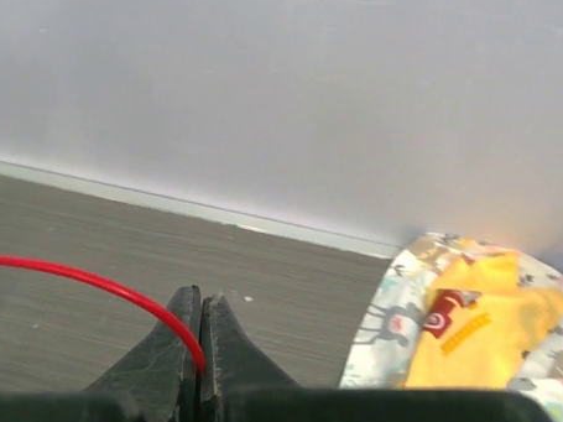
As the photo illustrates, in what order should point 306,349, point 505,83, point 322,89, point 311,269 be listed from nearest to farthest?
point 505,83
point 322,89
point 306,349
point 311,269

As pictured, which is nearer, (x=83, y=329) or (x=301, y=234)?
(x=83, y=329)

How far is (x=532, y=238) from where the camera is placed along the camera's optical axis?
2.350ft

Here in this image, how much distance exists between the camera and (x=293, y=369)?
0.62 metres

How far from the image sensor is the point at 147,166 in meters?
0.73

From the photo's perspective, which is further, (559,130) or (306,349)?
(306,349)

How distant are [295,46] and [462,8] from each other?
156mm

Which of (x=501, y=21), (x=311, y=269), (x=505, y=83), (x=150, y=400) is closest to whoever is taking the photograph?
(x=150, y=400)

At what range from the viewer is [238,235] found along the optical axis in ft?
2.40

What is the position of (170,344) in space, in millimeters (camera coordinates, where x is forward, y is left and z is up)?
(100, 21, -26)

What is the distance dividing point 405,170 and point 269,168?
0.546ft

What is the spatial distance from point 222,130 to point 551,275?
460 mm

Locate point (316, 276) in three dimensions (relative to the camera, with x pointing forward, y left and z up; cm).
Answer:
(70.5, -4.3, -8.6)

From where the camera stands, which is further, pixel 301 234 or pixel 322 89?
pixel 301 234

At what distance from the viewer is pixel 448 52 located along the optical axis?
0.54 meters

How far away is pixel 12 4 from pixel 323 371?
54.5 cm

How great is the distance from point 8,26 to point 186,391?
0.65 m

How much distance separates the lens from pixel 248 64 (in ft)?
1.92

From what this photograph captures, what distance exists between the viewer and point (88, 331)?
0.61 meters

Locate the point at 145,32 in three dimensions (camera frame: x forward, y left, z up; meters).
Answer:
(0.573, 0.148, 0.192)

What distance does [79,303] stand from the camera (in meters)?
0.63

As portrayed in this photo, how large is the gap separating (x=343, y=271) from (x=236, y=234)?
0.15 meters

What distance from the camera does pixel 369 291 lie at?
700 millimetres
